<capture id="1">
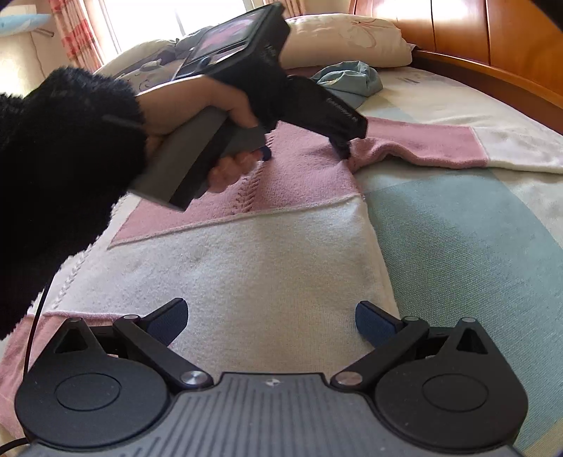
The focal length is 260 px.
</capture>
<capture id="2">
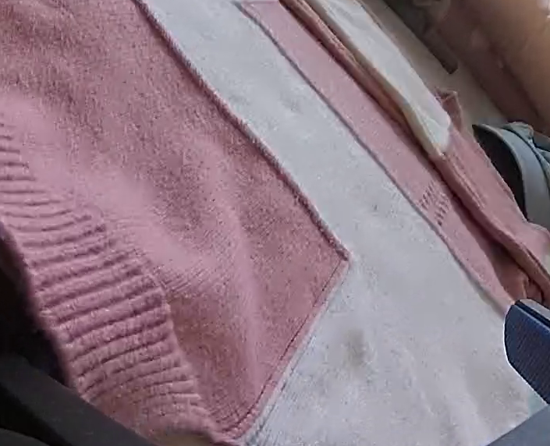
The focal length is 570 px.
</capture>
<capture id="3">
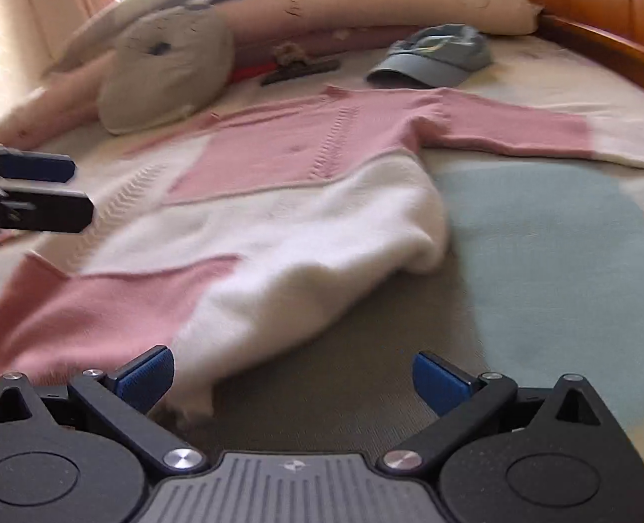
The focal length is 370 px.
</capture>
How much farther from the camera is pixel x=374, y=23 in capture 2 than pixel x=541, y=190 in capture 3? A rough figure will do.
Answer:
24 centimeters
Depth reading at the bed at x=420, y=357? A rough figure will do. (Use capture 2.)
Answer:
25 centimeters
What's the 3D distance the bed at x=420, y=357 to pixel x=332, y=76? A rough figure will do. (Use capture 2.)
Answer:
20 centimeters
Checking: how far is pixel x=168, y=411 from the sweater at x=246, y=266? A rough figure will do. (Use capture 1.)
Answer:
15 centimeters
